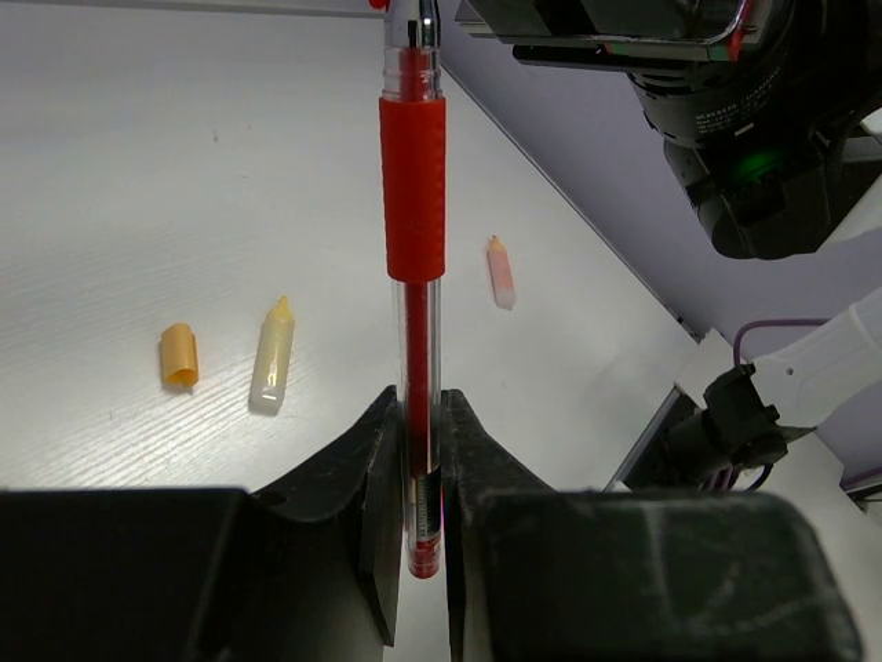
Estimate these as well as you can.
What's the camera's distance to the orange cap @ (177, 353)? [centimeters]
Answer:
About 37.0 centimeters from the camera.
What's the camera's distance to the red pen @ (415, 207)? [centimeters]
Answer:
About 8.5 centimeters from the camera.
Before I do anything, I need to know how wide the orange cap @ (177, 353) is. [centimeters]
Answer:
Around 2.7 centimeters, I'd say.
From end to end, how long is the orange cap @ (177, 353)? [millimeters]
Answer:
Approximately 48 millimeters.
